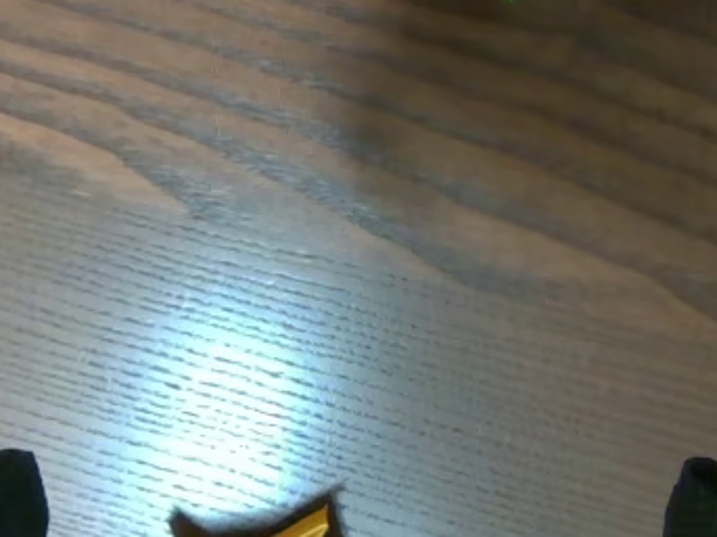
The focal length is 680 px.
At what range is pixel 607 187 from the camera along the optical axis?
0.591 ft

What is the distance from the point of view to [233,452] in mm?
206

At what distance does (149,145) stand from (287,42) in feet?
0.157

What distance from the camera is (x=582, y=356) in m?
0.191

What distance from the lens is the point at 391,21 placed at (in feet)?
0.577

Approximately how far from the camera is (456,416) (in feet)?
0.648

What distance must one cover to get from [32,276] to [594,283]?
0.162 metres

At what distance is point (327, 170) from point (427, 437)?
83 mm

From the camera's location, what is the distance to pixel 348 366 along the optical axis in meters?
0.197

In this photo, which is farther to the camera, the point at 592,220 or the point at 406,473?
the point at 406,473

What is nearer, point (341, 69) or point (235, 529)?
point (341, 69)

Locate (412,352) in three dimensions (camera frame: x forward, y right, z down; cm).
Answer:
(19.5, 1.5, 2.4)

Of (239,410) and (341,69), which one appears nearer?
(341,69)

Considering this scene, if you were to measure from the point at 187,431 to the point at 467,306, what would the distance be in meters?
0.092

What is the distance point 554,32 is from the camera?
0.568ft

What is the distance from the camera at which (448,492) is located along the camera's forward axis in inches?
7.98

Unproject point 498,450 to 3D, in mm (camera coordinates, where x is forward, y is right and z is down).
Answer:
(199, 40, 53)

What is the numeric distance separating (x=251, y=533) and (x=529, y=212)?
0.421 ft

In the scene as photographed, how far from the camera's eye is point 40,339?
0.204 meters

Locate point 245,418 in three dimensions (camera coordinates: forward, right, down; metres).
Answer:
(0.203, -0.034, 0.045)

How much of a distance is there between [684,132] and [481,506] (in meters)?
0.119
